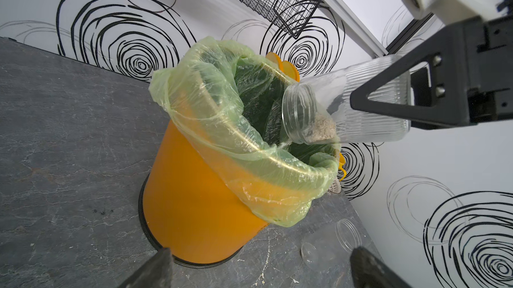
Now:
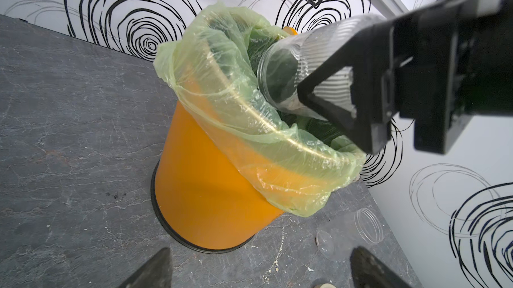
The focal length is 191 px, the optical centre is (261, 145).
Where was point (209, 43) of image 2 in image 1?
[202, 75]
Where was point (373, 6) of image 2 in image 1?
[347, 35]
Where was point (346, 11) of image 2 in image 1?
[324, 39]
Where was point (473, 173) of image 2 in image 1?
[440, 184]
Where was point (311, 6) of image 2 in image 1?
[291, 36]
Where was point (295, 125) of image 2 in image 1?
[274, 145]
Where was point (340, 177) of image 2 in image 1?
[315, 189]
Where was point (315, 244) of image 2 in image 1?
[300, 256]
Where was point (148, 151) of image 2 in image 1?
[136, 167]
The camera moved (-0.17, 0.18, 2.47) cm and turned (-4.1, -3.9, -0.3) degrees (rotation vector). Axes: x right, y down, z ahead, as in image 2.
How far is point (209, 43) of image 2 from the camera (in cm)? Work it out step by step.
Match in image 1: (202, 75)
Lens distortion: small, but non-square pixels can throw off triangulation
Depth by eye ≈ 15.8 cm
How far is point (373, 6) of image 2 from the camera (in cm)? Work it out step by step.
Match in image 1: (347, 35)
Lens distortion: small, but non-square pixels can throw off triangulation
Depth by eye ≈ 59.3 cm
